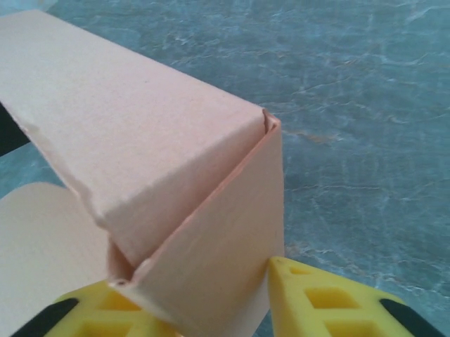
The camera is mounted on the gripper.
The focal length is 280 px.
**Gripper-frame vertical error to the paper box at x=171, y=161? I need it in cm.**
5.1 centimetres up in the wrist view.

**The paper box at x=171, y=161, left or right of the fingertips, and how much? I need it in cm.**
1.1 centimetres left or so.

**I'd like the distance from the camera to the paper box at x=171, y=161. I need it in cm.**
It's roughly 5.1 centimetres from the lens.

